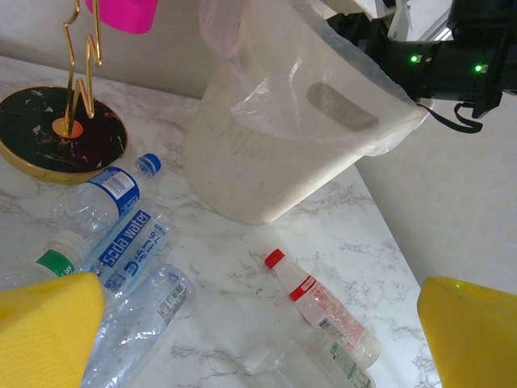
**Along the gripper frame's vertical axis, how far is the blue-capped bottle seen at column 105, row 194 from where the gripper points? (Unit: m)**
0.10 m down

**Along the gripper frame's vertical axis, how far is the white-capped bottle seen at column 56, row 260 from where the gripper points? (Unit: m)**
0.13 m down

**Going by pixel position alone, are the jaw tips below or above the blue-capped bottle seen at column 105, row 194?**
below

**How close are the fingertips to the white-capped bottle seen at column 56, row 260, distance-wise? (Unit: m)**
0.29 m

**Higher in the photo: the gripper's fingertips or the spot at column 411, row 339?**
the gripper's fingertips

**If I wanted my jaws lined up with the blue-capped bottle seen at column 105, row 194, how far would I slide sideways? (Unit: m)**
0.18 m left

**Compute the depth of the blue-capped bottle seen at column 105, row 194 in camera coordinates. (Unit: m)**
0.35 m

